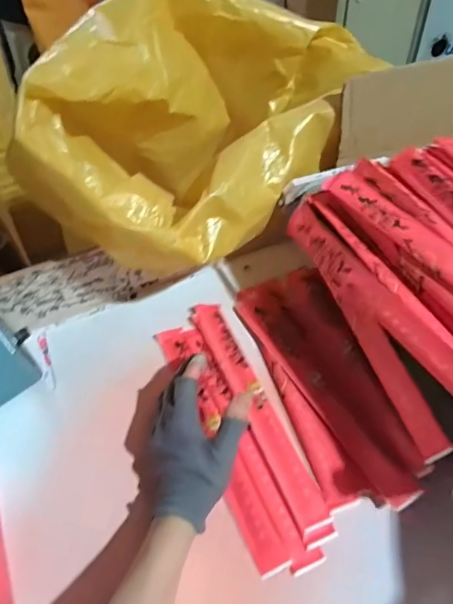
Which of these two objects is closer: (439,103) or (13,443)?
(13,443)

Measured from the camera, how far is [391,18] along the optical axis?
3.506 ft

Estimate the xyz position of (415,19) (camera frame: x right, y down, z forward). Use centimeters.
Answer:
(42.9, -64.0, 108.8)

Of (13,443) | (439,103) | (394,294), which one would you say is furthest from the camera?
(439,103)

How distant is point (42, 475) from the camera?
503 mm

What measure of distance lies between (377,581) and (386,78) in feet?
1.615

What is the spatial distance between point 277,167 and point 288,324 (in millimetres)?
173

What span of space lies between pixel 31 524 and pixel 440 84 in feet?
2.124

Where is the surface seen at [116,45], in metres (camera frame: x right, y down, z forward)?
(-0.111, -0.259, 0.487)

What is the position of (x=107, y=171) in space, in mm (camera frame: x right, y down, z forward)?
(-124, -136, 502)

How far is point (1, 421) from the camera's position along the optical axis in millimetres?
515

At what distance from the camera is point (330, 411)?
19.19 inches

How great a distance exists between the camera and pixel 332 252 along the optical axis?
46.1 centimetres

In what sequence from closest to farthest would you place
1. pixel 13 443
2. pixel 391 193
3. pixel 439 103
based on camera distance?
pixel 391 193, pixel 13 443, pixel 439 103

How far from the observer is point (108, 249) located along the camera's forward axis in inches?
20.08

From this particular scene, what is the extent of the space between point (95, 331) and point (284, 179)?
0.945 feet

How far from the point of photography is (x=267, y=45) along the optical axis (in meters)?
0.620

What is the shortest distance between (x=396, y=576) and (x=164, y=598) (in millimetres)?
194

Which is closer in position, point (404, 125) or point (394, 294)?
point (394, 294)

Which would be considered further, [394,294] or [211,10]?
[211,10]

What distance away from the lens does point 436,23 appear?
43.88 inches

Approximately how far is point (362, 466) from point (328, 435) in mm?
42

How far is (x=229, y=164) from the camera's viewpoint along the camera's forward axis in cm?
48.7
